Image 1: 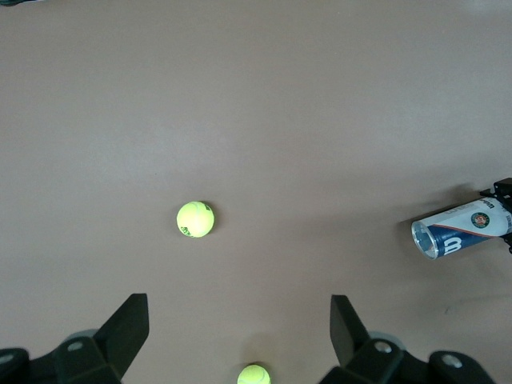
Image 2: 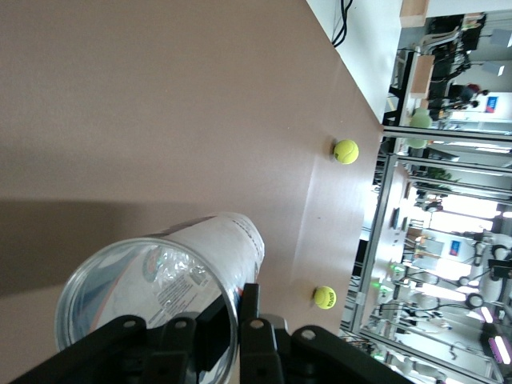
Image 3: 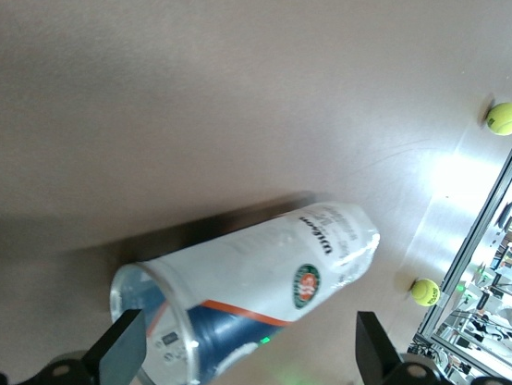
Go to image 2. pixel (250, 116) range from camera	487 millimetres.
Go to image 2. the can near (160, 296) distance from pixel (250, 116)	347 millimetres.
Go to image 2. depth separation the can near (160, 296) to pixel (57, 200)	58 millimetres.
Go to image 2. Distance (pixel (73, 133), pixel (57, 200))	58 millimetres.
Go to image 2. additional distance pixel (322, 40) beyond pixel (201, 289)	446 millimetres.
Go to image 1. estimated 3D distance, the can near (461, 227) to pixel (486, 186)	134 millimetres.
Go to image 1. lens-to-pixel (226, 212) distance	616 millimetres.
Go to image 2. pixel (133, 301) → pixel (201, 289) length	53 millimetres.
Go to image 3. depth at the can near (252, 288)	199 millimetres.
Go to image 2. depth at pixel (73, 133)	262 millimetres.
